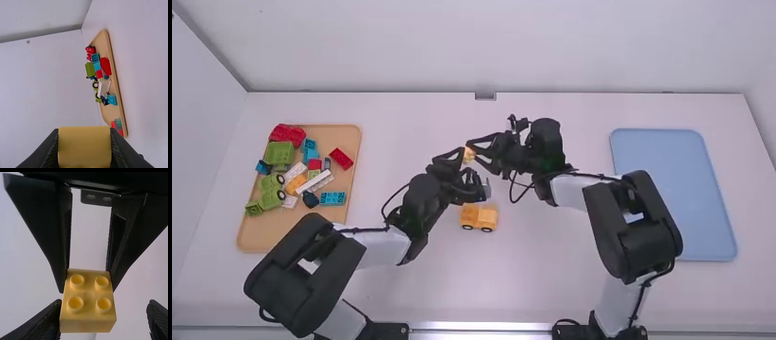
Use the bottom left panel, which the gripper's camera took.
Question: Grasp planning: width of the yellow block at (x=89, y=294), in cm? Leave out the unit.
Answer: 3.0

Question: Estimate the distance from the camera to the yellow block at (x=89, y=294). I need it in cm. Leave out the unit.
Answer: 8.3

